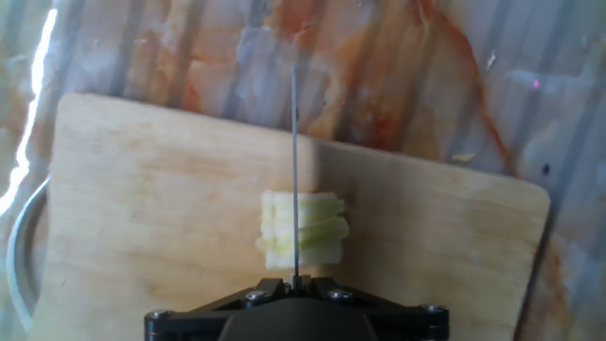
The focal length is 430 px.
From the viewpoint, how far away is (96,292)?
0.985ft

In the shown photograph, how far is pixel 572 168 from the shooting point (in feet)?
0.98

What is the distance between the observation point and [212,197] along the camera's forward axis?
290 mm

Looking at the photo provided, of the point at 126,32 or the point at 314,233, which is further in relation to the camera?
the point at 126,32

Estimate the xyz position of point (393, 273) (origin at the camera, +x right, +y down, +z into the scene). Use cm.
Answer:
(6.0, 7.3, 29.5)

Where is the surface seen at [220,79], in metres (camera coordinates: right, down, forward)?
(-0.059, -0.061, 0.297)

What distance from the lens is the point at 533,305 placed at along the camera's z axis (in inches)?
12.28

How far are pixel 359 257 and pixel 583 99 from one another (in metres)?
0.19

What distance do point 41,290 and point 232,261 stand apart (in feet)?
0.48

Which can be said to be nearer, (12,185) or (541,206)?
(541,206)

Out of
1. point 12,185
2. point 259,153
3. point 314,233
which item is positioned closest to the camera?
point 314,233

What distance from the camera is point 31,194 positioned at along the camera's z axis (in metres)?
0.31

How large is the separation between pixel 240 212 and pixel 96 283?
0.11 meters

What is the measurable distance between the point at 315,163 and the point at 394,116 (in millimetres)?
64

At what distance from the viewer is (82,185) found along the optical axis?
0.29 m

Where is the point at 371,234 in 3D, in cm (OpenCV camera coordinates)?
(4.5, 4.6, 29.2)

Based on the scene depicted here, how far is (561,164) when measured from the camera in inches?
11.77

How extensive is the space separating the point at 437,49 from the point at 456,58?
0.01 m

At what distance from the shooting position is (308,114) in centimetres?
29.8

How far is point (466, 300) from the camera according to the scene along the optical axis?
29.6cm

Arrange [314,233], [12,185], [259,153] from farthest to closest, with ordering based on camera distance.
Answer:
[12,185] → [259,153] → [314,233]

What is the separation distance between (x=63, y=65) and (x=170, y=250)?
0.485 ft
